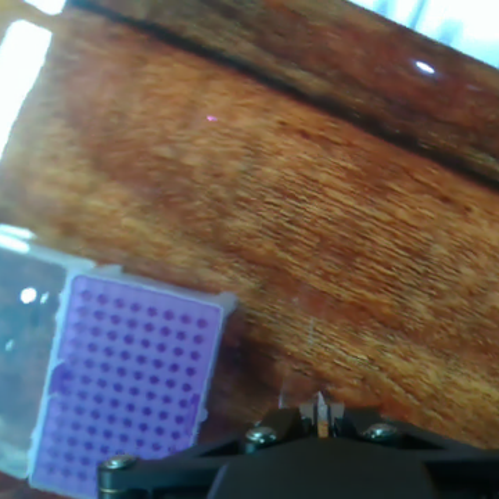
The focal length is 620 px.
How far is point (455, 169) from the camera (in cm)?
36.3
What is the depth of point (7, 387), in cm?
38.4
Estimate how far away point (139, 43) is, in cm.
36.4
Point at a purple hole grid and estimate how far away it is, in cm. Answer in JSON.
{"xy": [139, 334], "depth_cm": 33.2}
